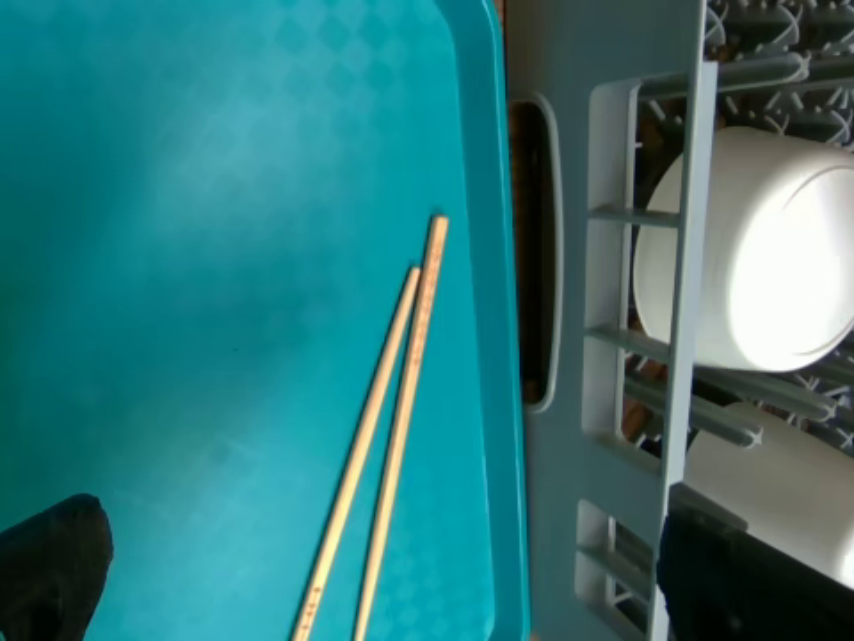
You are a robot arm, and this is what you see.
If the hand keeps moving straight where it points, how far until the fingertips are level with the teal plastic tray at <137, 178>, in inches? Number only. 6.1
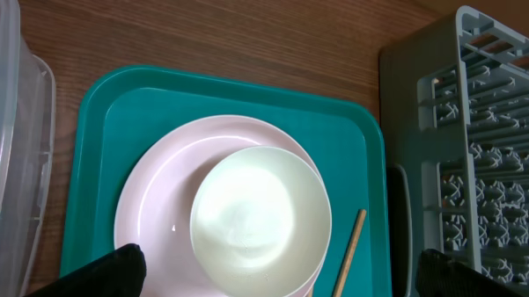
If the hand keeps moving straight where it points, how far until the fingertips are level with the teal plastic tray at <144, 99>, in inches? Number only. 6.7
